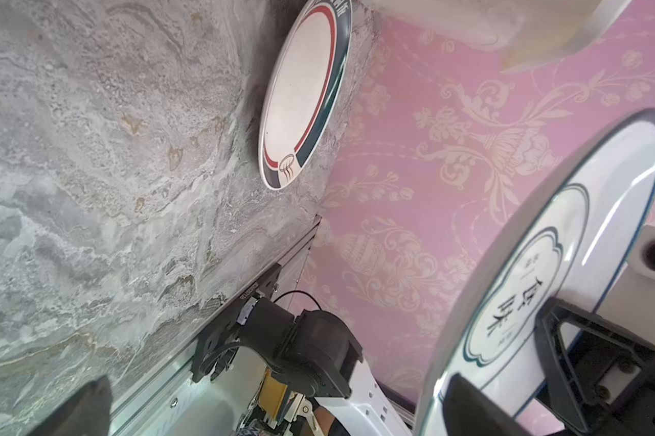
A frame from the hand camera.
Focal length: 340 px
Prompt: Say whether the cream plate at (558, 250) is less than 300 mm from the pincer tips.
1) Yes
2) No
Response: 1)

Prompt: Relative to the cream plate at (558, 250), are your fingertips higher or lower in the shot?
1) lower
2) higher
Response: 1)

